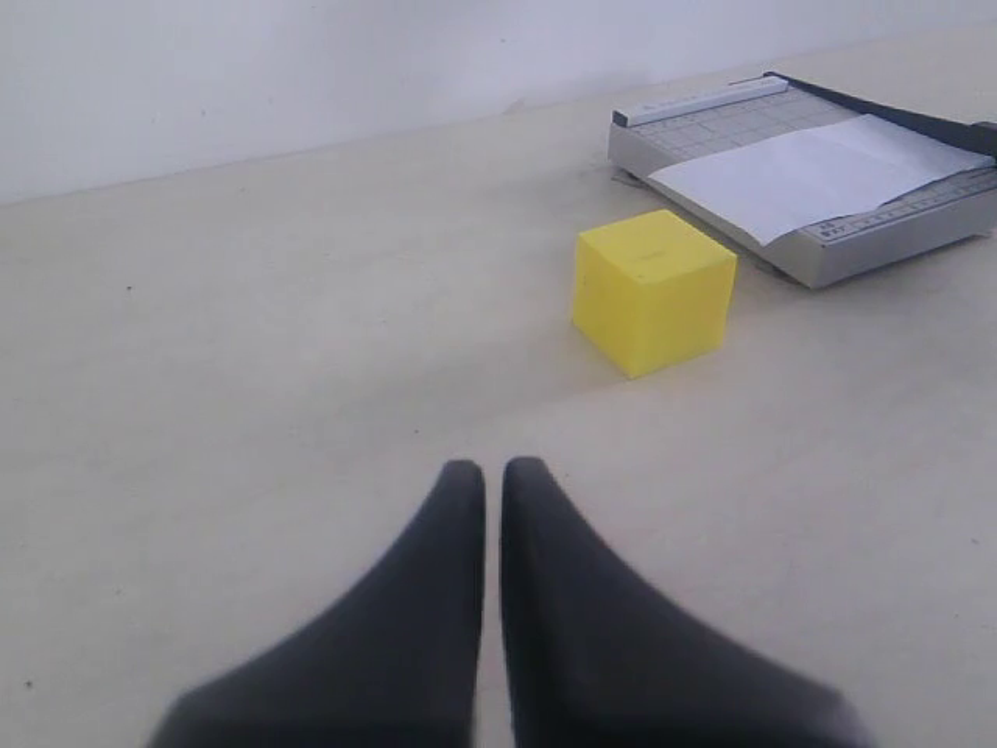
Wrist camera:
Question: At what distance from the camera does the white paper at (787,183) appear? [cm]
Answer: Roughly 50.0 centimeters

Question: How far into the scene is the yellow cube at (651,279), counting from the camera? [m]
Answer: Roughly 0.369 meters

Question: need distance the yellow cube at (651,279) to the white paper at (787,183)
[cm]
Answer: Roughly 19.1 centimeters

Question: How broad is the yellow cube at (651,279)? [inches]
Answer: Roughly 3.6 inches

